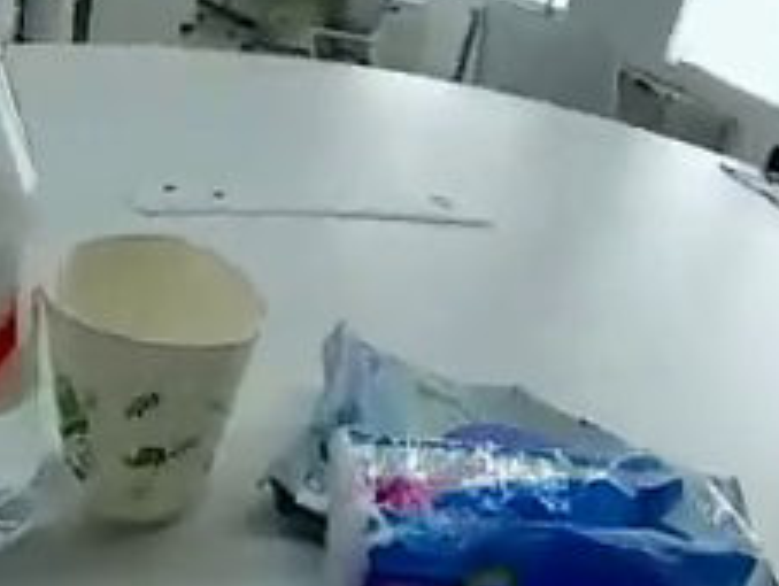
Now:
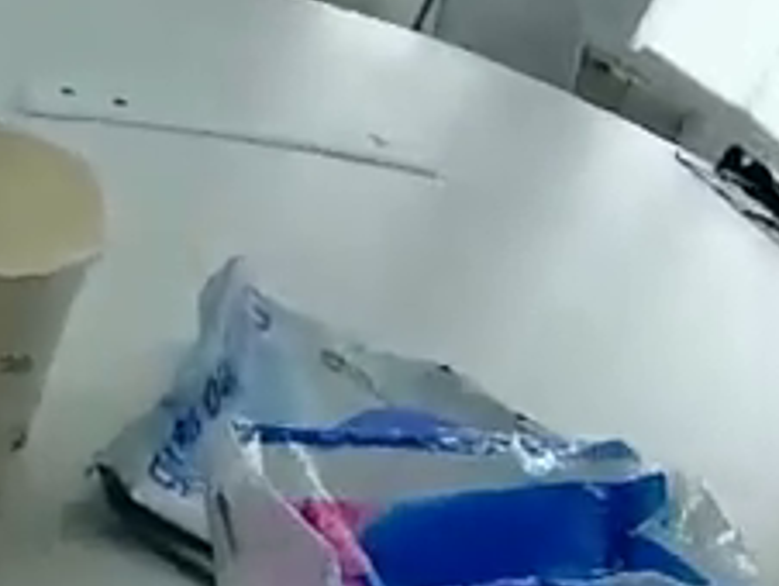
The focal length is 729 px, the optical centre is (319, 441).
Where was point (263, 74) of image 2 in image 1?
[335, 150]
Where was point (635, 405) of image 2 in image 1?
[702, 400]
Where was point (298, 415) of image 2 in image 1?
[407, 433]
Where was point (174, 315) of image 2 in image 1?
[301, 368]
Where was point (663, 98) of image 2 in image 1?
[703, 109]
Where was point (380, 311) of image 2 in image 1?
[465, 350]
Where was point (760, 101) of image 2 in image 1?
out of view
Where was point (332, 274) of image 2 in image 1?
[421, 323]
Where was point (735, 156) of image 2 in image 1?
out of view
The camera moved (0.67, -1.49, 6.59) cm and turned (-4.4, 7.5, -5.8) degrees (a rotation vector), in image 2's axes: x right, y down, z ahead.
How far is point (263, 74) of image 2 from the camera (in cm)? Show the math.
Same point in image 1: (335, 150)
Lens distortion: too large to triangulate
Depth by eye ≈ 53.4 cm
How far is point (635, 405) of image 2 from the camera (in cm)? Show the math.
Same point in image 1: (702, 400)
Lens distortion: too large to triangulate
Depth by eye ≈ 36.2 cm
